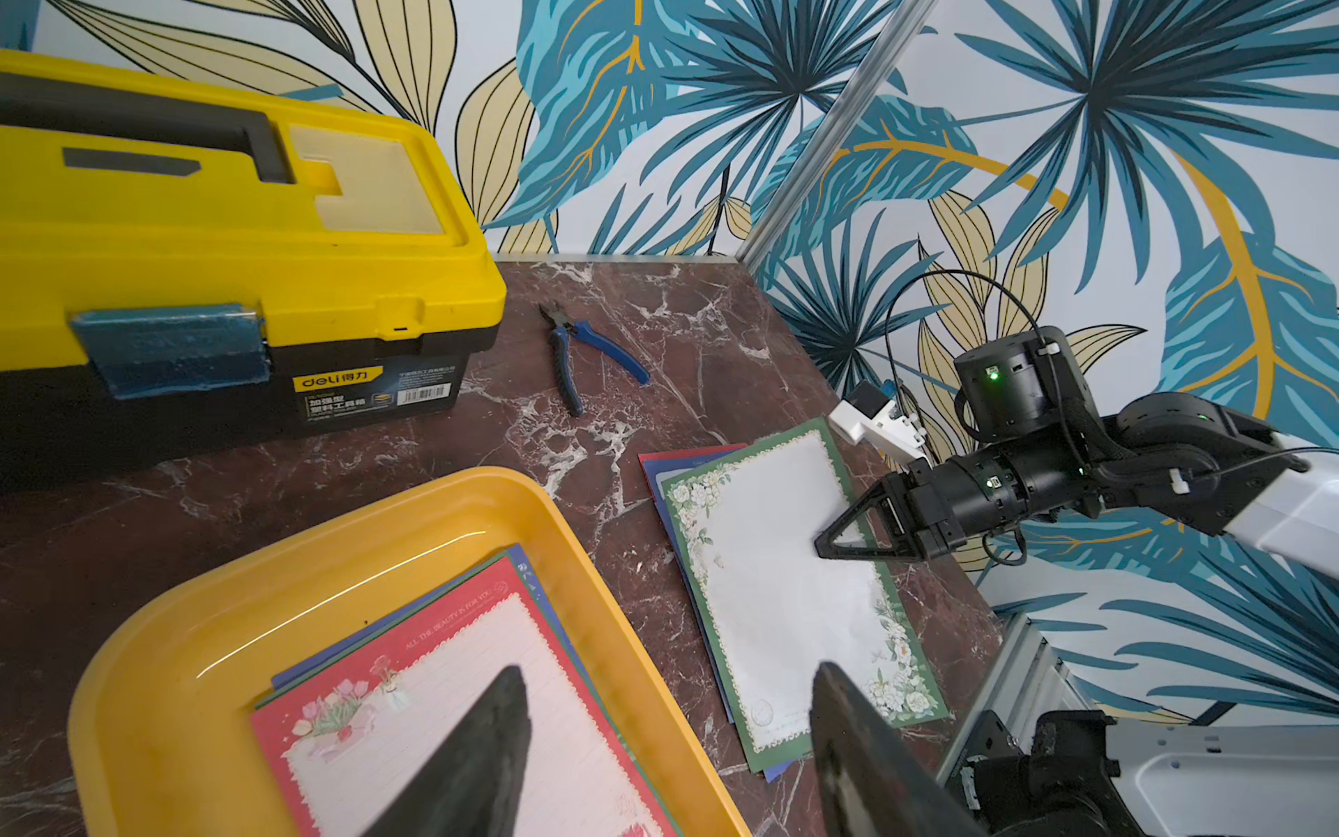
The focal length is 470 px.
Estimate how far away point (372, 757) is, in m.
0.288
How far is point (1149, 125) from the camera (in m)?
0.525
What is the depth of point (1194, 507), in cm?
29.2
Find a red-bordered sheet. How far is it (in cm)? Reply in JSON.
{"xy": [450, 675], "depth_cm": 33.0}
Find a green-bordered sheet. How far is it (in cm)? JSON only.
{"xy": [782, 579], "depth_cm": 41.1}
